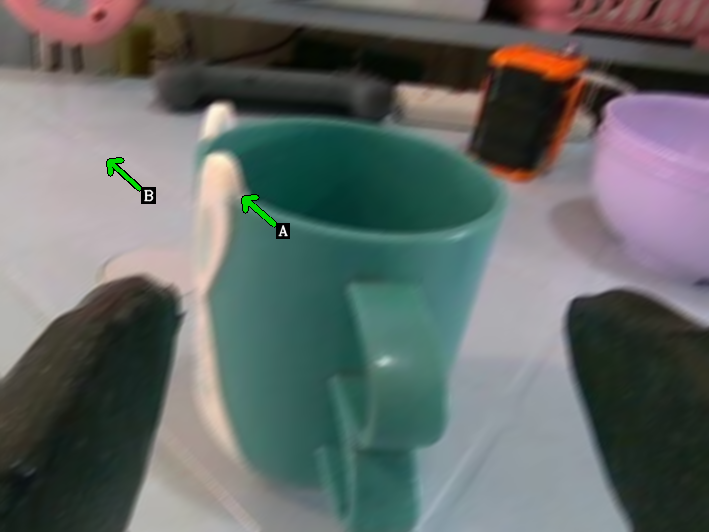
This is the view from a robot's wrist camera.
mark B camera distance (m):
0.40
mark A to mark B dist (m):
0.30
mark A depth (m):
0.14
